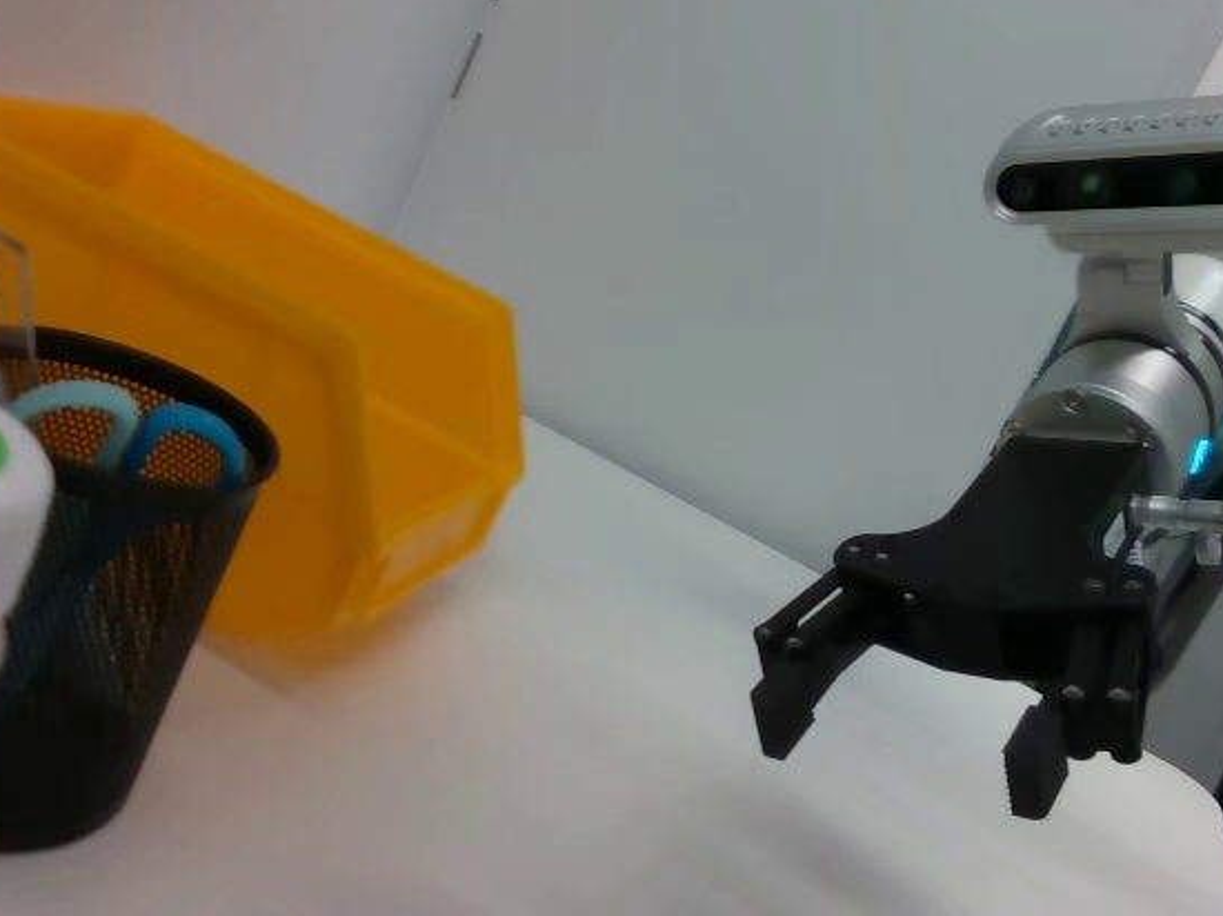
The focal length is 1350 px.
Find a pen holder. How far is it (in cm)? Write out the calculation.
Position in the image: (78, 674)
Endpoints: (103, 825), (142, 351)
Apparent size = sqrt((142 - 103)^2 + (825 - 351)^2) = 476 px
True size: about 12.3 cm
Distance = focal length * true size / apparent size = 1350 * 12.3 / 476 = 34.9 cm
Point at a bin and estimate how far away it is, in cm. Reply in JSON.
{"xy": [325, 427], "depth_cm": 42.9}
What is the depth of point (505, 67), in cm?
85.7
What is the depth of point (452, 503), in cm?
49.4
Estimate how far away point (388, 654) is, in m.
0.500
